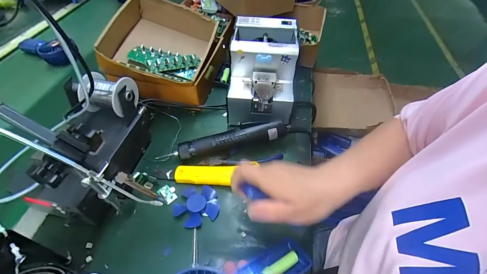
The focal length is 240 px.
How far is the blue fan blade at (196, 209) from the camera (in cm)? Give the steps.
Opposite edges: (172, 207), (220, 207)
Physical size ≈ 7.5 cm
Size in pixels = 220 − 172 = 48 px
Depth = focal length × physical size / size in pixels = 240 × 7.5 / 48 = 37.5 cm
